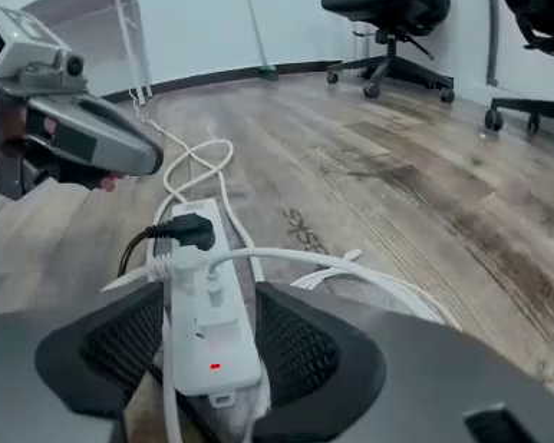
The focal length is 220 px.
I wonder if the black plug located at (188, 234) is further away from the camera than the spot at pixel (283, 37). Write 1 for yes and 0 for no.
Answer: 0
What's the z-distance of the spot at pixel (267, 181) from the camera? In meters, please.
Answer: 0.360 m
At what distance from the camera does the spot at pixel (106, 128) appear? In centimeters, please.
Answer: 11.1 cm
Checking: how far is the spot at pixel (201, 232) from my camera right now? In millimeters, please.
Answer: 184 mm
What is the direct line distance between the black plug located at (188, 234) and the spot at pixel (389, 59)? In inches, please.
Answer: 49.5 in
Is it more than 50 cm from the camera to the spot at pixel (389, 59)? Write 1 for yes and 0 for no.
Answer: 1
